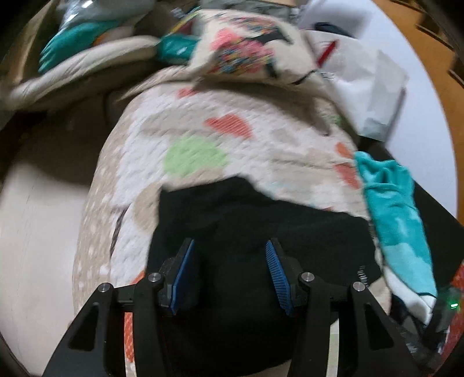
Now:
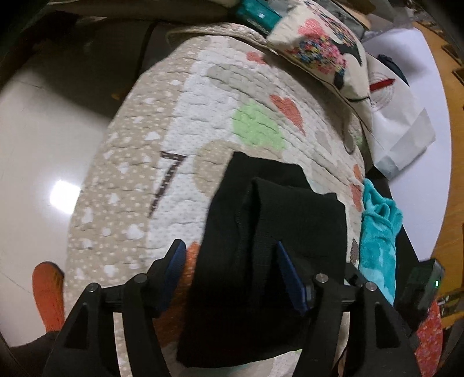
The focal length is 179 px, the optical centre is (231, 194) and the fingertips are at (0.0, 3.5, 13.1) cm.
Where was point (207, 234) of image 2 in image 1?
[152, 261]
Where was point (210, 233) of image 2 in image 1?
[159, 257]
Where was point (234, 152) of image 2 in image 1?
[162, 190]
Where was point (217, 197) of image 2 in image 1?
[158, 229]
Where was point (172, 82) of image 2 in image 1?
[116, 149]
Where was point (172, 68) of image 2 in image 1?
[116, 136]
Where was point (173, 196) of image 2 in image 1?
[124, 238]
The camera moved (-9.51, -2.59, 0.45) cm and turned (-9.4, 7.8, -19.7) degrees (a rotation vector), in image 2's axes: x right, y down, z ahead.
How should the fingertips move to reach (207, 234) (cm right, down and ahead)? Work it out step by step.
Same point in image 1: (152, 261)
Lens distortion: too large to triangulate
Depth ≈ 14.3 cm
Right of the camera = (x − centre x) × depth ÷ focal length = (207 − 231) × 14.3 ÷ 179 = -1.9 cm
Down from the camera = (y − centre y) × depth ÷ focal length = (234 − 194) × 14.3 ÷ 179 = 3.2 cm
From the fingertips = (right, down, depth) − fingertips = (-1.9, 3.2, 14.3) − (0.0, 3.5, 13.1) = (-1.9, -0.3, 1.2) cm
Between the fingers? maybe
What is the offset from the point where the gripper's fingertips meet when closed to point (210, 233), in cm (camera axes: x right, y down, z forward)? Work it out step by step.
Same point in image 1: (159, 257)
Lens distortion: too large to triangulate
Depth ≈ 14.3 cm
Right of the camera = (x − centre x) × depth ÷ focal length = (210 − 231) × 14.3 ÷ 179 = -1.7 cm
Down from the camera = (y − centre y) × depth ÷ focal length = (233 − 194) × 14.3 ÷ 179 = 3.1 cm
From the fingertips = (right, down, depth) − fingertips = (-1.7, 3.1, 14.3) − (0.0, 3.5, 13.1) = (-1.7, -0.4, 1.2) cm
Between the fingers? maybe
